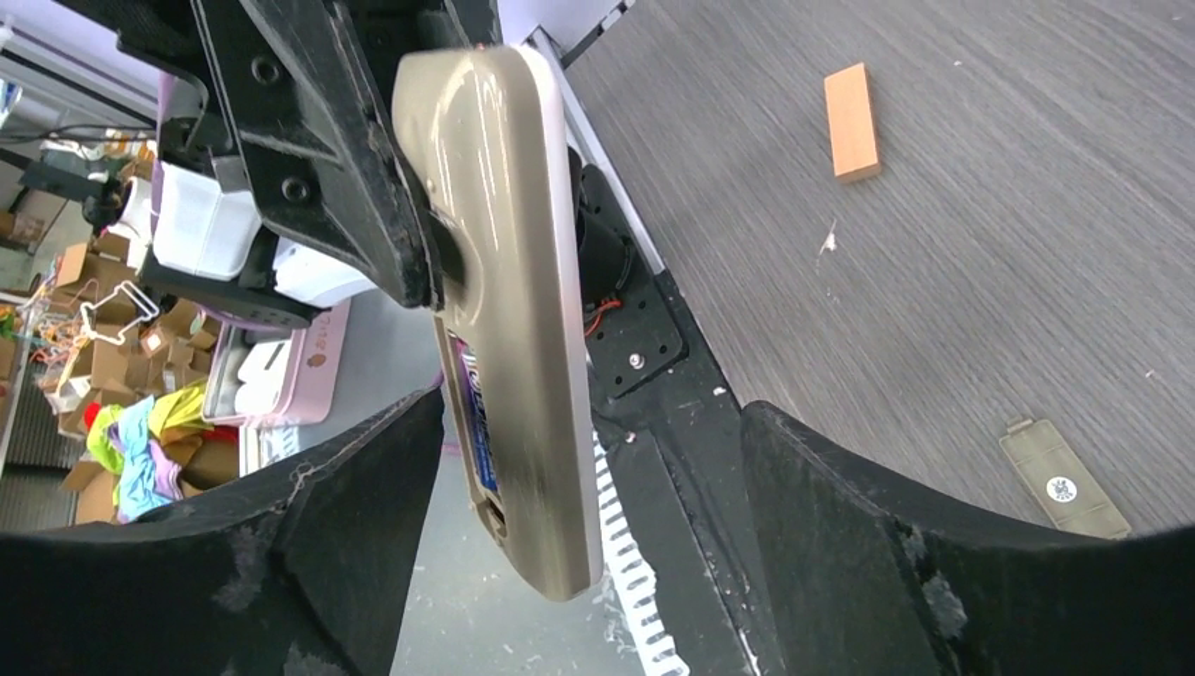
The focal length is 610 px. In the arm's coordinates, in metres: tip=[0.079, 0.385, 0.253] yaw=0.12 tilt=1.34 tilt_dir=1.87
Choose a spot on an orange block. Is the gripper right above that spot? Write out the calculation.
Orange block: at (849, 97)
Spot straight below the gripper: (588, 408)
Error right in the picture: about 0.040 m
Error up in the picture: about 0.247 m
Picture right, in the arm's axes = (cos(yaw), sin(yaw)) = (cos(0.12), sin(0.12)) = (0.993, 0.120)
Picture up, in the arm's axes = (-sin(yaw), cos(yaw)) = (-0.120, 0.993)
Move = error right * picture right + error up * picture up = 0.040 * (0.993, 0.120) + 0.247 * (-0.120, 0.993) = (0.010, 0.250) m
Goal = tip + move = (0.079, 0.385) + (0.010, 0.250) = (0.089, 0.635) m
Distance to move = sqrt(0.010^2 + 0.250^2) = 0.250 m
Lined up (within 0.02 m)? 0.250 >= 0.02, so no
